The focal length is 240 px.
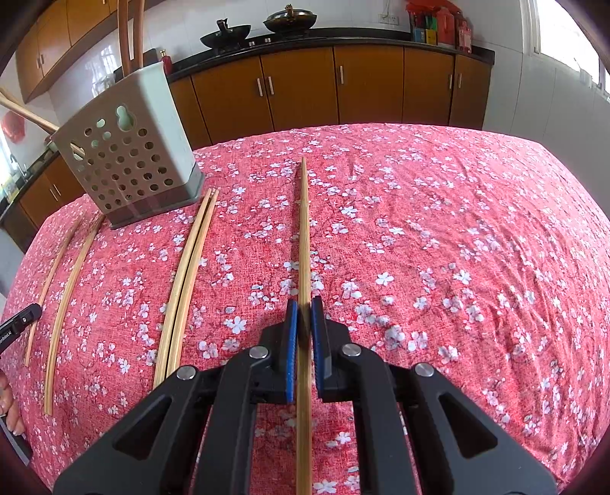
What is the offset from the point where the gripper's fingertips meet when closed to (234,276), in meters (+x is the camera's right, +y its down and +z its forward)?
(-0.048, -0.017, 0.023)

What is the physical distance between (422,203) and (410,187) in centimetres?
2.3

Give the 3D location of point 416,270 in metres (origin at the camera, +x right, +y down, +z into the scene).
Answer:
(0.071, 0.015, 0.139)

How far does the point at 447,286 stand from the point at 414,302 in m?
0.03

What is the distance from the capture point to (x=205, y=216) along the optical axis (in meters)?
0.19

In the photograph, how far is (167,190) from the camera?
200mm

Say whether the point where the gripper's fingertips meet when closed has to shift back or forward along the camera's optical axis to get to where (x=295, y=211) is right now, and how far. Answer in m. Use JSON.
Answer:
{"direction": "forward", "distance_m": 0.059}

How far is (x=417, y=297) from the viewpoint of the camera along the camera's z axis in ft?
0.42

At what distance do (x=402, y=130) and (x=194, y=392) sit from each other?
351mm

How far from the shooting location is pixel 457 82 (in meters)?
0.99

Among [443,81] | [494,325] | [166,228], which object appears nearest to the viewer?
[494,325]

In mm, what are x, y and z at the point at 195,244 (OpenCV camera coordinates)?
(-87, -2, 174)

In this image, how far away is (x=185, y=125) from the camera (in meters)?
1.10

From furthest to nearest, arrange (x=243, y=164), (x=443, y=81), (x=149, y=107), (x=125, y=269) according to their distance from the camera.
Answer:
1. (x=443, y=81)
2. (x=243, y=164)
3. (x=125, y=269)
4. (x=149, y=107)

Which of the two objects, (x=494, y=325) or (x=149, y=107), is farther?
(x=149, y=107)

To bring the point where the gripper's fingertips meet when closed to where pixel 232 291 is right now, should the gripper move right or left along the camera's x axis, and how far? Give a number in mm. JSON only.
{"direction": "left", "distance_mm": 47}

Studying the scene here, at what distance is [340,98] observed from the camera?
112.1cm

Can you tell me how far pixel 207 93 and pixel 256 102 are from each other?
28.2 centimetres

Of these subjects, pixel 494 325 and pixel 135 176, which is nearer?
pixel 494 325

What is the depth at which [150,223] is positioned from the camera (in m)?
0.21

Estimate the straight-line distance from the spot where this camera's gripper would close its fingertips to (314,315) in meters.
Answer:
0.03

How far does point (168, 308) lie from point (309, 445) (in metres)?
0.12

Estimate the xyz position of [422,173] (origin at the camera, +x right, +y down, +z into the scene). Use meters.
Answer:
(0.120, -0.076, 0.210)

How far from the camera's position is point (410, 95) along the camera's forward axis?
110.6cm

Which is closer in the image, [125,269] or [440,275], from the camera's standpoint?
[440,275]

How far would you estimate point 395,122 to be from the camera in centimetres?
125.2

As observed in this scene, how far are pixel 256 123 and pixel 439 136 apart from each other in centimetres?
116.6
